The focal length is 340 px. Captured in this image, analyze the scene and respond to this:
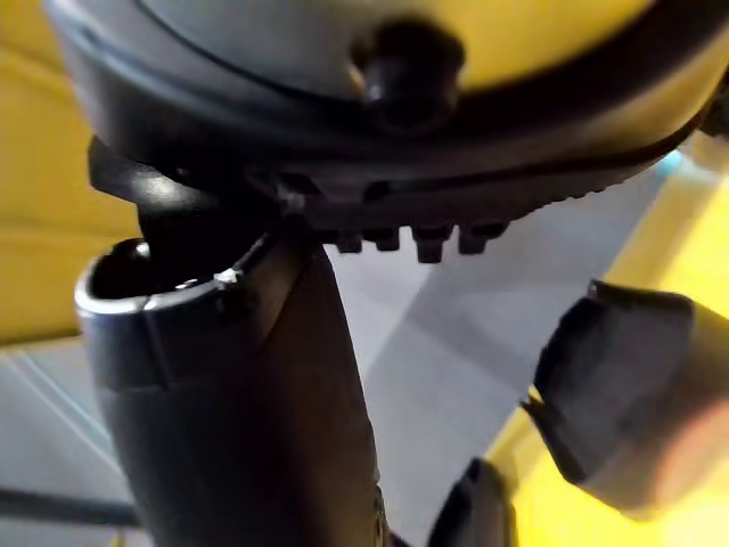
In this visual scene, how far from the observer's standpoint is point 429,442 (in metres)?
0.92

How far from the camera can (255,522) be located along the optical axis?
0.210 feet

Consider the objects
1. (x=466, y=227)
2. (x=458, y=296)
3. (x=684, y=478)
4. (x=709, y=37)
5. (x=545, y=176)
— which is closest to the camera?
(x=709, y=37)

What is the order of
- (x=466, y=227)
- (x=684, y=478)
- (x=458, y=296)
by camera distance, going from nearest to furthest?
(x=466, y=227), (x=684, y=478), (x=458, y=296)

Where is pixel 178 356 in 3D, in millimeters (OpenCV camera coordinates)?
(-29, 12, 52)

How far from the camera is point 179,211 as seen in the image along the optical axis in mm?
65

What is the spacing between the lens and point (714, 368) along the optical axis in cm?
15.6

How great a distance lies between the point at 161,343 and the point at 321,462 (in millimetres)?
40

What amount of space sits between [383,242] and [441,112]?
0.05 m

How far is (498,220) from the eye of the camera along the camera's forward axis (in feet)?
0.24

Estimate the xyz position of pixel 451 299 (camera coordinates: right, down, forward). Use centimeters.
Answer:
(19.9, 5.0, 85.0)

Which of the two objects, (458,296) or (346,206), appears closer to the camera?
(346,206)

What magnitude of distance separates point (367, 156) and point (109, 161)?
0.05 m

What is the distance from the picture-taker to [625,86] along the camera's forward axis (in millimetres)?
46

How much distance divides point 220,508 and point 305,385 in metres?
0.03

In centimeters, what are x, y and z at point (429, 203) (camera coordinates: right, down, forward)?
(1.1, -1.5, 6.7)

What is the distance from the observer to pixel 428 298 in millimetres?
858

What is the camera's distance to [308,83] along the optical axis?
5.1 cm

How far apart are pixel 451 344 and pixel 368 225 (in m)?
0.84

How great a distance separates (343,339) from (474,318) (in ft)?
2.67

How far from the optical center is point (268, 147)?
0.180ft

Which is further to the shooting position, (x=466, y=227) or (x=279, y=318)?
(x=466, y=227)

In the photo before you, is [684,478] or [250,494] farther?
[684,478]
